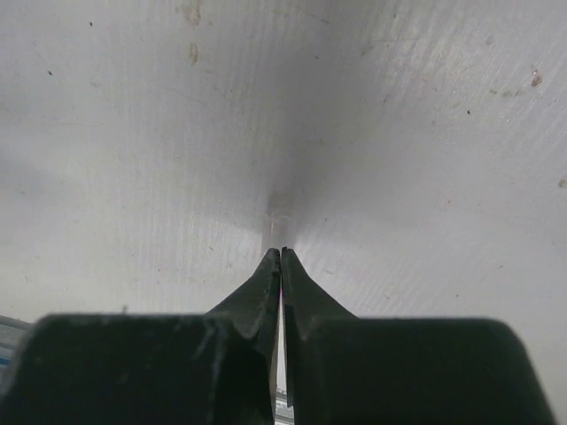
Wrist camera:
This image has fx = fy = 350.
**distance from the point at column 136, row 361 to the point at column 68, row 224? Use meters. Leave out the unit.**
0.166

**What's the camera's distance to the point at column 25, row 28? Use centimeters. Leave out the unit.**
12.2

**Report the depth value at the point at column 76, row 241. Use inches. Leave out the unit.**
6.9

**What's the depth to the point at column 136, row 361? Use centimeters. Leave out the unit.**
3.2

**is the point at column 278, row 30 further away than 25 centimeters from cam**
No

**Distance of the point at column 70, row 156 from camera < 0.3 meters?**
Yes

